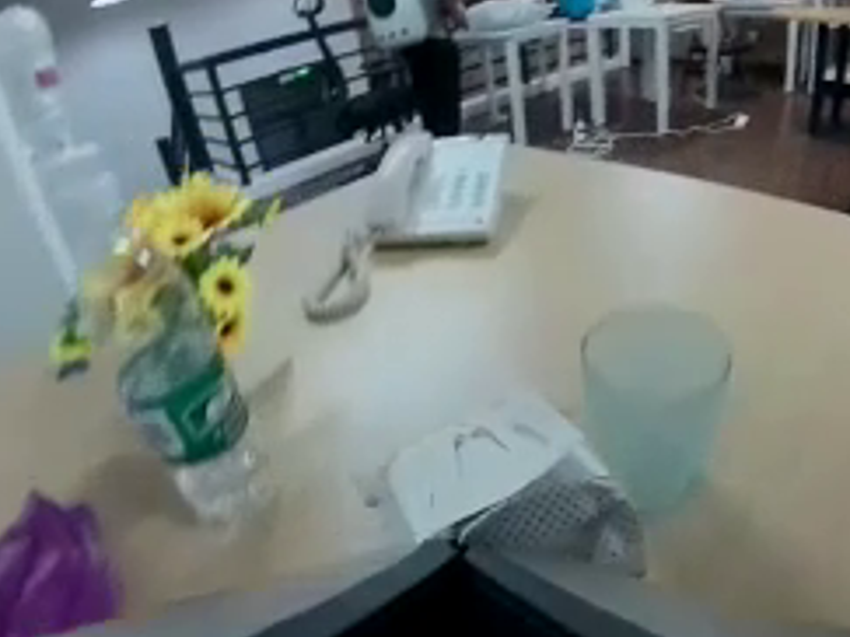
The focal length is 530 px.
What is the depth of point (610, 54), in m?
4.675
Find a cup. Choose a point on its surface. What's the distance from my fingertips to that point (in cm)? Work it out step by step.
Where the fingertips would meet: pixel (483, 542), depth: about 11.0 cm
Cup: pixel (655, 365), depth: about 26.9 cm
Forward = object depth - fingertip depth = 26.9 - 11.0 = 15.9 cm
Right of the fingertips: about 10.3 cm
Down from the fingertips: about -1.8 cm
Distance = sqrt(forward^2 + right^2 + down^2) = sqrt(15.9^2 + 10.3^2 + (-1.8)^2) = 19.0 cm
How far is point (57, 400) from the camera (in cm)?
47.7
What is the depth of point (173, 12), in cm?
477.0
